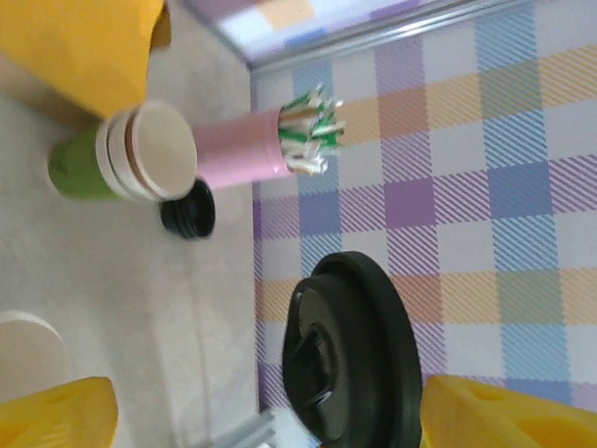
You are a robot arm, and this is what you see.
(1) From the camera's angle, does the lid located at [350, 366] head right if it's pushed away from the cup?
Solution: yes
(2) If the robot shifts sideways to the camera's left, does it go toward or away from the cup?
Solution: toward
